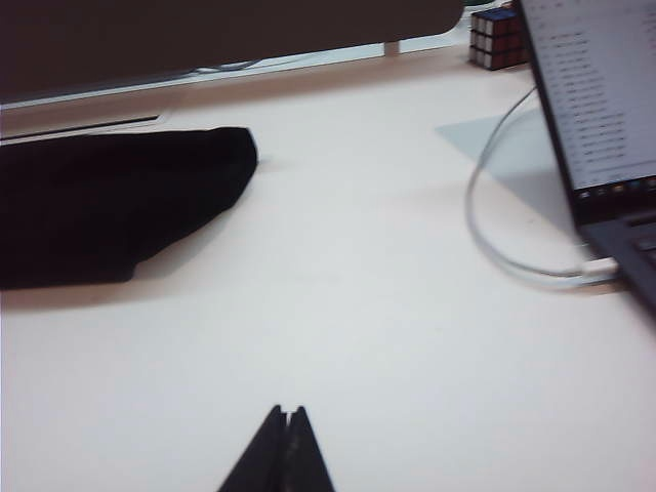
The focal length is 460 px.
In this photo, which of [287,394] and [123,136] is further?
[123,136]

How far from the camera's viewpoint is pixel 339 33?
2.126 ft

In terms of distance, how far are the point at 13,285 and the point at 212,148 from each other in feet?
0.638

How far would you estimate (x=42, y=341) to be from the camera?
29.4 cm

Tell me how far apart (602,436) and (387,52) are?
0.599m

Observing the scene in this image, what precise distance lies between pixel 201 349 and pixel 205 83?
1.705 feet

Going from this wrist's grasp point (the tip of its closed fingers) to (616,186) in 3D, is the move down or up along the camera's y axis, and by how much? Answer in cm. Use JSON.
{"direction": "up", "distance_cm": 7.5}

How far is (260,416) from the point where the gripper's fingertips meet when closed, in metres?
0.147

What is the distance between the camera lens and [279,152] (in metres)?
0.470

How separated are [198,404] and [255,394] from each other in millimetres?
30

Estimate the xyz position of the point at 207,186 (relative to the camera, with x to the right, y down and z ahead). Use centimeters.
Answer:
(-11.2, -5.2, 41.5)

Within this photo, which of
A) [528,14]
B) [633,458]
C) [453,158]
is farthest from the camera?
[453,158]

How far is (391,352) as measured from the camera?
253 millimetres

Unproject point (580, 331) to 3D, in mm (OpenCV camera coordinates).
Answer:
(131, 46, 249)

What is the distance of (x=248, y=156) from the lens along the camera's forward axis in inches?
17.62

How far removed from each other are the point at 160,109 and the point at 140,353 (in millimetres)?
433

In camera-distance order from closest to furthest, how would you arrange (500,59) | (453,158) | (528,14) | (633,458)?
(633,458) < (528,14) < (453,158) < (500,59)

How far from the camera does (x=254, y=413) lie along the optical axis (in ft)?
0.768

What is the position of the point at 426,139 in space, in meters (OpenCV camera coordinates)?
(0.090, -0.102, 0.453)

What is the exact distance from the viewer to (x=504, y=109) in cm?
48.4

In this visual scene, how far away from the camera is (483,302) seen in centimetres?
27.3

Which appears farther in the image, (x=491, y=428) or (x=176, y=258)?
(x=176, y=258)

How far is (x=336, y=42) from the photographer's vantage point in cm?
65.7

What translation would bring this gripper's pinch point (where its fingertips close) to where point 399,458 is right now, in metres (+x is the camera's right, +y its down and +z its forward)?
(0.038, 0.057, 0.111)

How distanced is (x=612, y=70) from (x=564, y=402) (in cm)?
22.9

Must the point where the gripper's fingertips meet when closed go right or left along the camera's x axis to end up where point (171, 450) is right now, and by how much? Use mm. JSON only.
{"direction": "left", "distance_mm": 68}

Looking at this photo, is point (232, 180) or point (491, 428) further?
point (232, 180)
